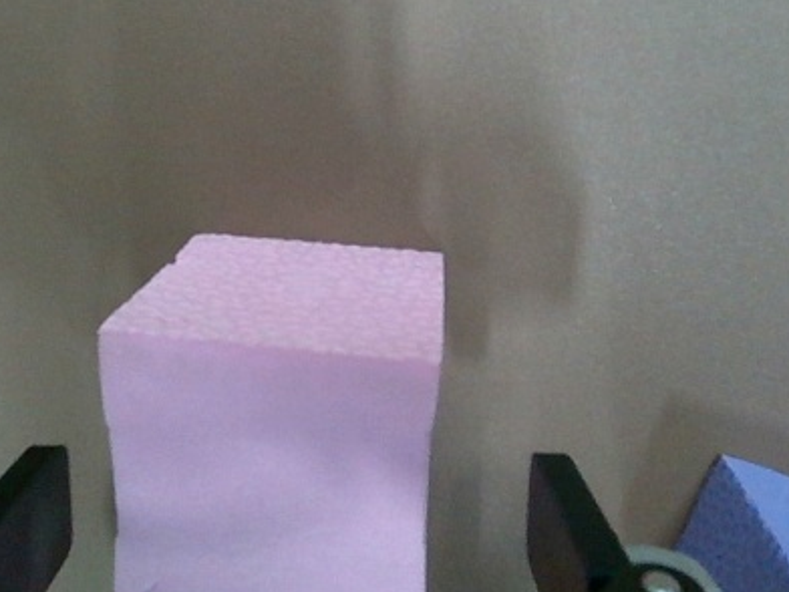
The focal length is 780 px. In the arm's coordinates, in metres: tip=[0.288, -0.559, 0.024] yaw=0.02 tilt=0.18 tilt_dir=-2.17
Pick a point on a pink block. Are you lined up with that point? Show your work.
Pink block: pixel (270, 369)
Where the gripper would land: (301, 493)
Gap right in the picture ≈ 0.000 m
Gap up in the picture ≈ 0.041 m
Picture right, in the arm's axes = (cos(yaw), sin(yaw)) = (cos(0.02), sin(0.02)) = (1.000, 0.020)
Picture up, in the arm's axes = (-sin(yaw), cos(yaw)) = (-0.020, 1.000)
Move = gap right * picture right + gap up * picture up = 0.000 * (1.000, 0.020) + 0.041 * (-0.020, 1.000) = (-0.001, 0.041) m
Target = tip + move = (0.288, -0.559) + (-0.001, 0.041) = (0.287, -0.518) m
Distance to move = sqrt((-0.001)^2 + 0.041^2) = 0.041 m
Lined up (within 0.02 m)? 0.041 >= 0.02, so no
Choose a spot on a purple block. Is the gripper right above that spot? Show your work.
Purple block: pixel (775, 536)
Where the gripper would land: (301, 493)
Gap right in the picture ≈ 0.098 m
Gap up in the picture ≈ -0.009 m
Picture right, in the arm's axes = (cos(yaw), sin(yaw)) = (cos(0.02), sin(0.02)) = (1.000, 0.020)
Picture up, in the arm's axes = (-sin(yaw), cos(yaw)) = (-0.020, 1.000)
Move = gap right * picture right + gap up * picture up = 0.098 * (1.000, 0.020) + (-0.009) * (-0.020, 1.000) = (0.098, -0.007) m
Target = tip + move = (0.288, -0.559) + (0.098, -0.007) = (0.386, -0.566) m
Distance to move = sqrt(0.098^2 + (-0.007)^2) = 0.098 m
Lined up (within 0.02 m)? 0.098 >= 0.02, so no
